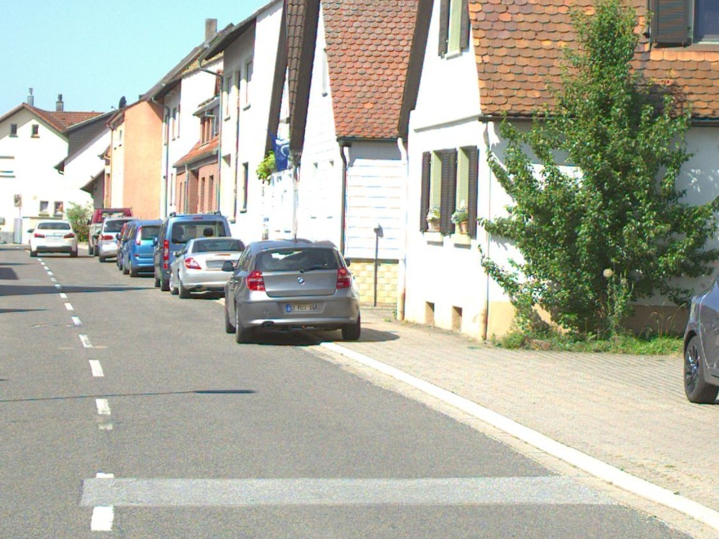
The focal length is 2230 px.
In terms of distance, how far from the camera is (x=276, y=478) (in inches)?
577

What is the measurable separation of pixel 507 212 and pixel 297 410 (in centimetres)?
1194

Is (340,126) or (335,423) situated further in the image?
(340,126)

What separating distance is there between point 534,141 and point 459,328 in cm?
430

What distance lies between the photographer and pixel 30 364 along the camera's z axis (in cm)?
2532

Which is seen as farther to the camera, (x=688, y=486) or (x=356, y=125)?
(x=356, y=125)

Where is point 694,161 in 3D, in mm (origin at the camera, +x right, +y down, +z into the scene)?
(4478, -1437, 29928)

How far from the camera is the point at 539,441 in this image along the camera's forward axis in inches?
675

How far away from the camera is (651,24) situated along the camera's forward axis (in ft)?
97.1

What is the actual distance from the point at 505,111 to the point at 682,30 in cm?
283

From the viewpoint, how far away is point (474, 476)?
1500 cm

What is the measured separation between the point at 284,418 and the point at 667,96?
43.0 ft

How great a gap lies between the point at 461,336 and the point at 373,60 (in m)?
14.6

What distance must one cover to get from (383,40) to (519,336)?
51.9ft

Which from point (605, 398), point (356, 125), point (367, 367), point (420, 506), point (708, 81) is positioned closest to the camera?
point (420, 506)

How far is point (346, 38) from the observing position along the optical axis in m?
45.7

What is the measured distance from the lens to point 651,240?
28744mm

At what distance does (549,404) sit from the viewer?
20386 millimetres

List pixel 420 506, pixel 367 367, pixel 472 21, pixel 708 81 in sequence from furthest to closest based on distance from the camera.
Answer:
1. pixel 472 21
2. pixel 708 81
3. pixel 367 367
4. pixel 420 506

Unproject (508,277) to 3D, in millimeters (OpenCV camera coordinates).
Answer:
(2062, 104, 30991)

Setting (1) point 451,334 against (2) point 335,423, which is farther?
(1) point 451,334

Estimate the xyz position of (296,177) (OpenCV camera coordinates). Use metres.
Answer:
(-1.62, -2.34, 56.98)

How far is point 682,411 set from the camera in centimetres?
1944
